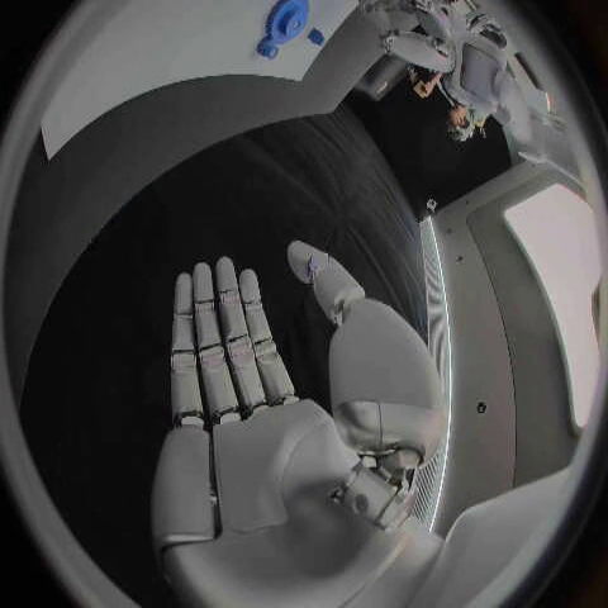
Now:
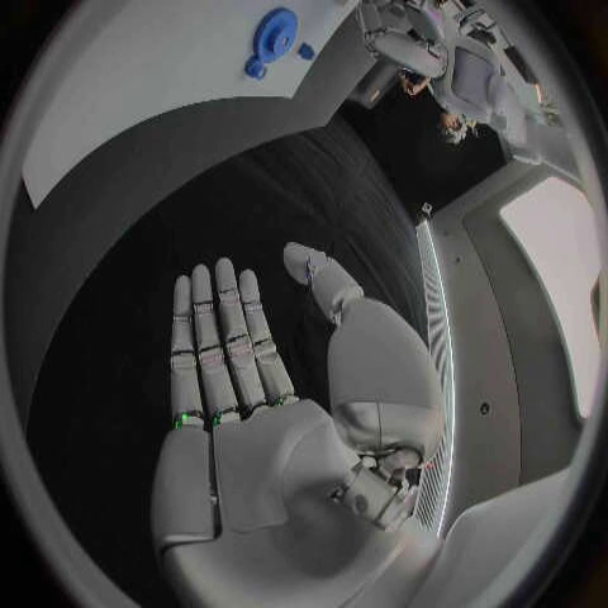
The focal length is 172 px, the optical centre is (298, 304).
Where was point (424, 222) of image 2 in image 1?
[428, 218]
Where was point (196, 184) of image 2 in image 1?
[200, 165]
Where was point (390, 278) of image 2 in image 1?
[392, 270]
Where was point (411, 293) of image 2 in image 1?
[411, 287]
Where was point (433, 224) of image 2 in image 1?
[437, 221]
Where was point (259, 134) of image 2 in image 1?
[264, 115]
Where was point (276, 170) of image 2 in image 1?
[281, 155]
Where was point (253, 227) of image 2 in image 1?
[256, 210]
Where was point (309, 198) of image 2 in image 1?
[313, 185]
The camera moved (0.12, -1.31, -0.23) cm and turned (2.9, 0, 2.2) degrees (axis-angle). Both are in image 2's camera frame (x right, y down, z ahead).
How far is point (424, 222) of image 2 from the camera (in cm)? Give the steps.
Same point in image 1: (428, 218)
Lens distortion: too large to triangulate
Depth ≈ 269.9 cm
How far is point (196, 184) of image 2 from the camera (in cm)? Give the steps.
Same point in image 1: (200, 165)
Lens distortion: too large to triangulate
Depth ≈ 53.9 cm
